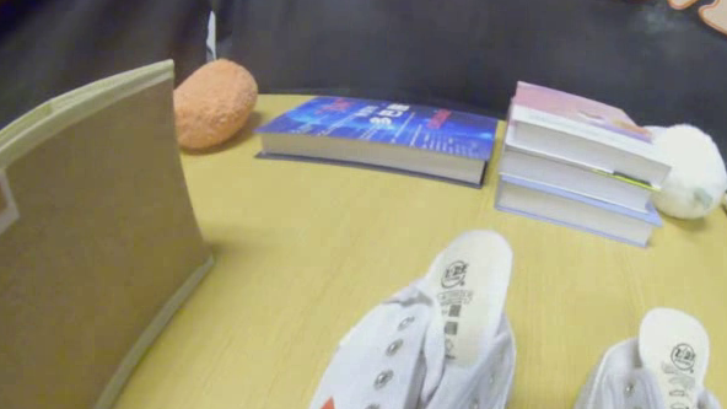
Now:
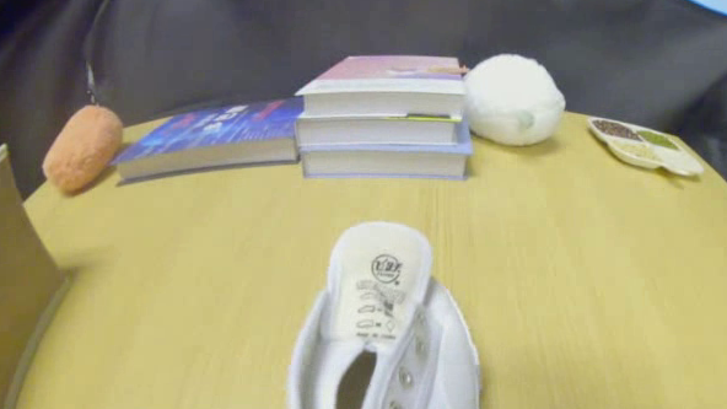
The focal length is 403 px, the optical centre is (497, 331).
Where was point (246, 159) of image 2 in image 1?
[424, 169]
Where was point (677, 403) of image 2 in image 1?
out of view
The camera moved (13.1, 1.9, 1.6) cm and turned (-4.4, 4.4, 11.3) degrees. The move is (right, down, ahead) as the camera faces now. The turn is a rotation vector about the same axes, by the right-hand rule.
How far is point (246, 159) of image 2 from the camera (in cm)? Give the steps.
In image 1: (424, 169)
Lens distortion: too large to triangulate
Depth by eye ≈ 33.5 cm
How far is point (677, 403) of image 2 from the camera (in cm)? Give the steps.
In image 1: out of view, so can't triangulate
Depth by eye ≈ 25.0 cm
